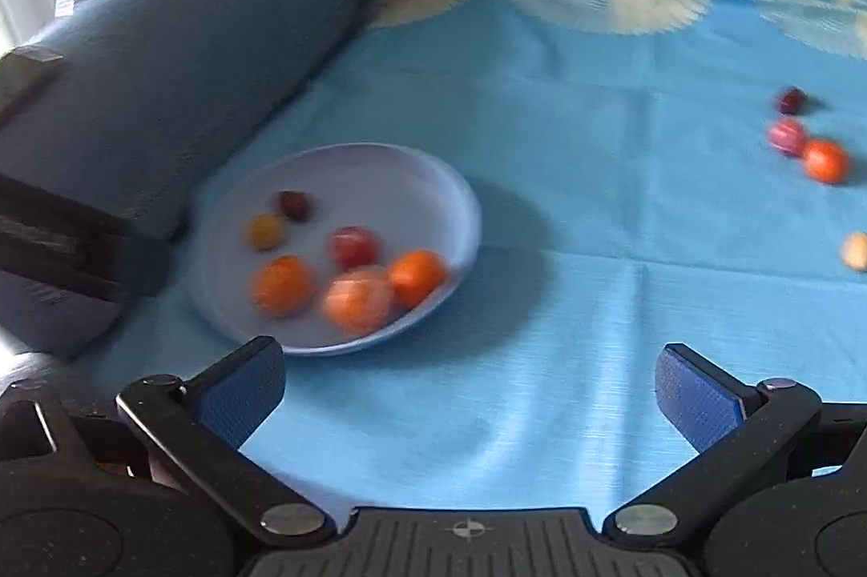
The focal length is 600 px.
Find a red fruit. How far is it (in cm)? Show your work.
Position in the image: (354, 245)
Edges: (329, 251), (379, 241)
Span in pixels = √((379 - 329)² + (251 - 241)²) = 51 px
True span ≈ 3.5 cm
Depth = focal length × true span / span in pixels = 600 × 3.5 / 51 = 41.2 cm
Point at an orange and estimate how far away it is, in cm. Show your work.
Position in the image: (417, 274)
Edges: (395, 294), (438, 254)
Span in pixels = √((438 - 395)² + (294 - 254)²) = 59 px
True span ≈ 3.6 cm
Depth = focal length × true span / span in pixels = 600 × 3.6 / 59 = 36.6 cm
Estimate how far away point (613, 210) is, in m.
0.43
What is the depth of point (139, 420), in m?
0.07
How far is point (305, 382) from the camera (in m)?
0.34
